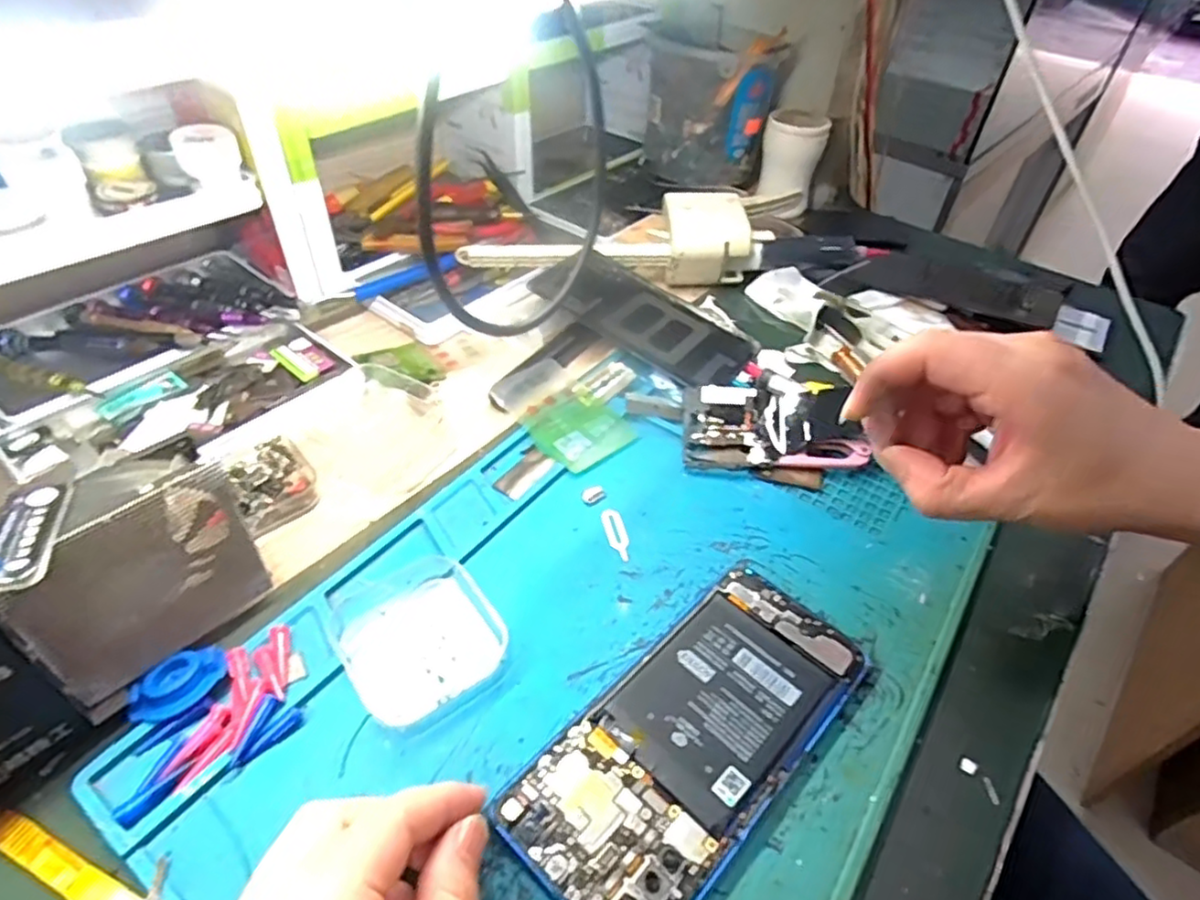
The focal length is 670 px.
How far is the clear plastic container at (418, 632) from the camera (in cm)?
29.7
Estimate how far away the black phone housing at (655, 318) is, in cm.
47.0
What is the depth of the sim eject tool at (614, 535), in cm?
34.6
